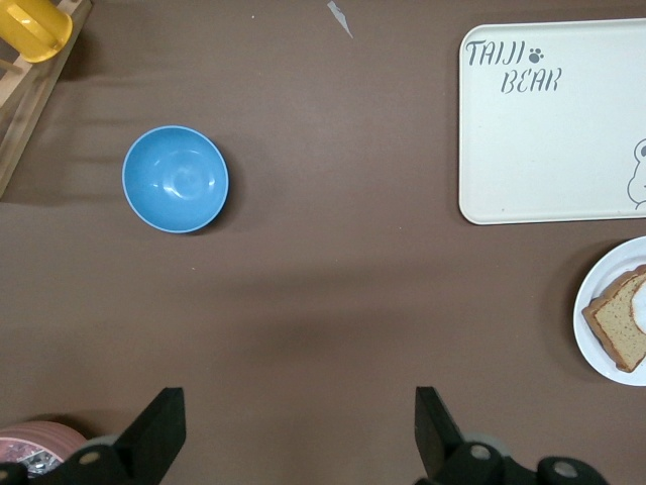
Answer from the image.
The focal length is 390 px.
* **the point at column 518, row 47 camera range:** 21 in.
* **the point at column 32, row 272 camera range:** 22 in.
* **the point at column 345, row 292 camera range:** 22 in.
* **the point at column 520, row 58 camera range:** 21 in.
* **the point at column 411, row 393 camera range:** 23 in.
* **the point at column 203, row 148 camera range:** 20 in.
